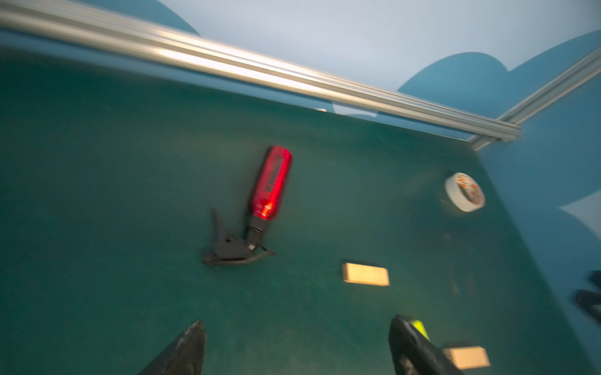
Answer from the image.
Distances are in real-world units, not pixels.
Query: What distance is there between point column 220, row 193 and point column 454, row 51?
Result: They're about 52.4 cm apart.
Query: Estimate the camera's range to point column 216, row 287.
Result: Its depth is about 26.5 cm.
Query: Point column 454, row 51 — depth?
Result: About 42.3 cm from the camera.
Query: Which is closer: point column 182, row 247, point column 278, row 114?
Result: It looks like point column 182, row 247 is nearer.
Query: Of point column 220, row 193 and point column 542, row 97, which one is farther from the camera?
Result: Point column 542, row 97.
Query: What's the straight distance from point column 388, row 66 over to point column 278, row 114?
Result: ~24.1 cm
Query: Are the camera and point column 388, row 66 more than 60 cm apart? (yes/no)
Result: no
